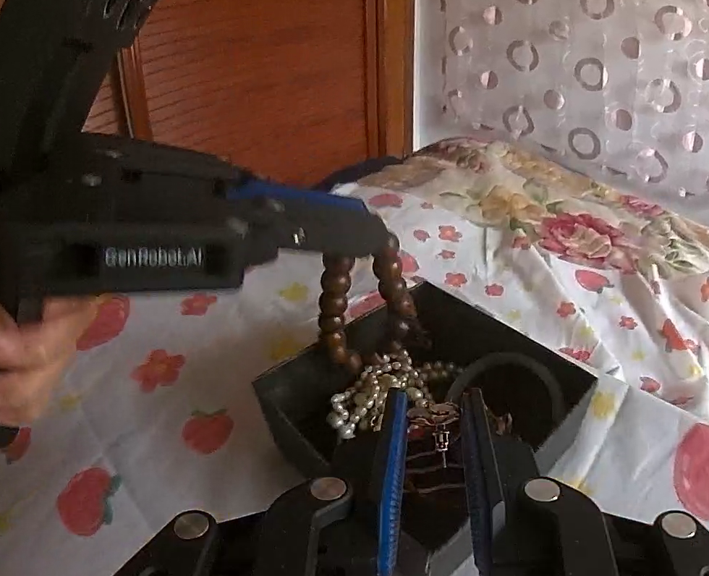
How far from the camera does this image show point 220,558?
6.8 cm

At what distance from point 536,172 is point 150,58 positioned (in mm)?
1055

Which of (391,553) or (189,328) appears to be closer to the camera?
(391,553)

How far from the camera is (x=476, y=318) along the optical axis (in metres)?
0.256

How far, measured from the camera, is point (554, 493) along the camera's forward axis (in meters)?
0.070

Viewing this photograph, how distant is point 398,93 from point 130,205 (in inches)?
86.88

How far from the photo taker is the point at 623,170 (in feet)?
5.459

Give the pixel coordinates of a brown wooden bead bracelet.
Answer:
(338,312)

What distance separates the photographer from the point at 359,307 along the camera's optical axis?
1.178 ft

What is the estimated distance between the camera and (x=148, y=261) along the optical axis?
98 mm

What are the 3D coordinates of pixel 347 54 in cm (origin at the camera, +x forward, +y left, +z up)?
(111.1, 4.1, 63.9)

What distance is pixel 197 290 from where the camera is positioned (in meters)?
0.108

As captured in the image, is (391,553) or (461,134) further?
(461,134)

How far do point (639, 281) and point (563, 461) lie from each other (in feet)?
2.321

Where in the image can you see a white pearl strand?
[364,394]

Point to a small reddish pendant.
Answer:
(432, 417)

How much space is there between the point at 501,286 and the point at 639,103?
1362 millimetres

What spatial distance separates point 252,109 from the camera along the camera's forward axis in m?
0.970

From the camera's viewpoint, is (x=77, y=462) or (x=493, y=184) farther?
(x=493, y=184)

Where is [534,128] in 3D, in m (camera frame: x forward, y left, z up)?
(1.874, -0.820, 0.760)

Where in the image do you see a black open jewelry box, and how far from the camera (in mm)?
(283, 391), 239 mm
